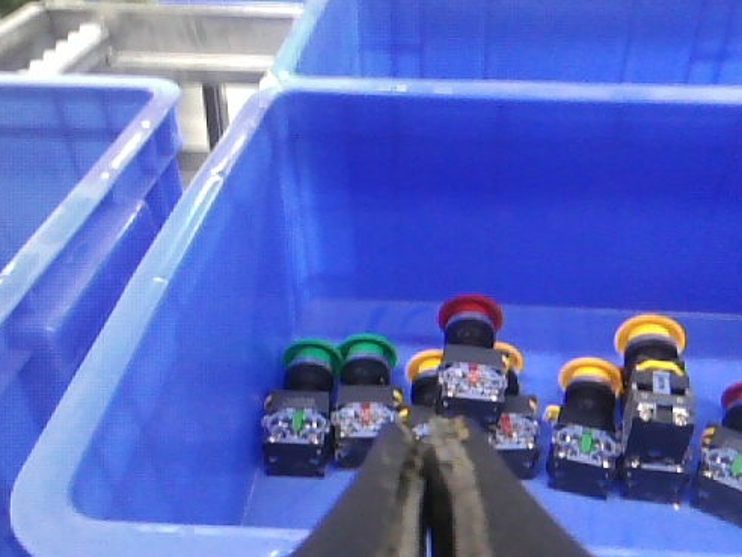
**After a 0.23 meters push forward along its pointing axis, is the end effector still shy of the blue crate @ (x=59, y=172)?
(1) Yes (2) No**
(1) Yes

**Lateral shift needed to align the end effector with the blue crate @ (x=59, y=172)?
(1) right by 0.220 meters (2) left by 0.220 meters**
(2) left by 0.220 meters

